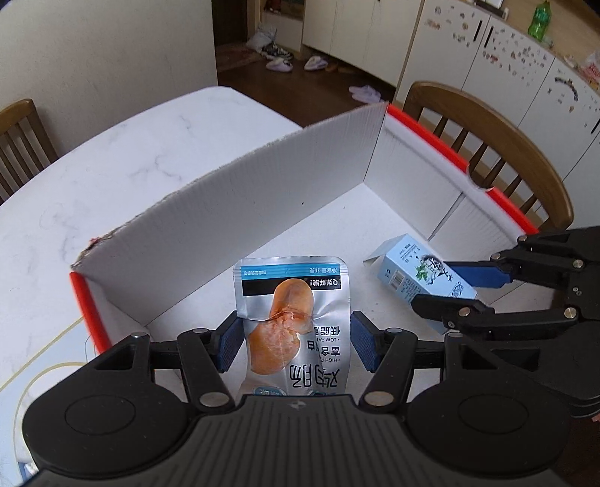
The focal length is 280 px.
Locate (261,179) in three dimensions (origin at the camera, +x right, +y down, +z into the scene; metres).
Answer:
(-0.024, -0.047, 0.184)

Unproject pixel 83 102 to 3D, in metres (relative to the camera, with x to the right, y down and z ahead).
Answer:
(-0.739, -0.508, 0.649)

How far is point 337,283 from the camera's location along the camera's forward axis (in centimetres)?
13.5

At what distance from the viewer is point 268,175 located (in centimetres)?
18.6

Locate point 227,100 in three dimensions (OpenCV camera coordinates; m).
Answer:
(-0.108, -0.230, 0.378)

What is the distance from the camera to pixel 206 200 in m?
0.162

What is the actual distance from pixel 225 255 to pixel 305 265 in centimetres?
10.4

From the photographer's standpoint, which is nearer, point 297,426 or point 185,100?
point 297,426

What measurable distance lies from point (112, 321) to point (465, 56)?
182.9cm

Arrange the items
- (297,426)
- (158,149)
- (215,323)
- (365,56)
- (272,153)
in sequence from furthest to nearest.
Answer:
(365,56), (158,149), (215,323), (272,153), (297,426)

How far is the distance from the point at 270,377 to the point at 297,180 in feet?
0.484

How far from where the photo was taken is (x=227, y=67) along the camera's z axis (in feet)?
6.557

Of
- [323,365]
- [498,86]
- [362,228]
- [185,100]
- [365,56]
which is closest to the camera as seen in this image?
[323,365]

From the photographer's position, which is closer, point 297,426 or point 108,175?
point 297,426

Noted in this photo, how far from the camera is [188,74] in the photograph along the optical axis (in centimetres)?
90.2

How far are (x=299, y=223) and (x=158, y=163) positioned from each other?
0.196 metres

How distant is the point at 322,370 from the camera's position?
0.123 metres

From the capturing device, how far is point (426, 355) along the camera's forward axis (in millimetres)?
84

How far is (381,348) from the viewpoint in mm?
97

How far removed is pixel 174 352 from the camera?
86 millimetres

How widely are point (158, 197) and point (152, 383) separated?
0.261 m

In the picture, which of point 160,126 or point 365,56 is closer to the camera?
point 160,126

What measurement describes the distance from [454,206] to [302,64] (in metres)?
2.436
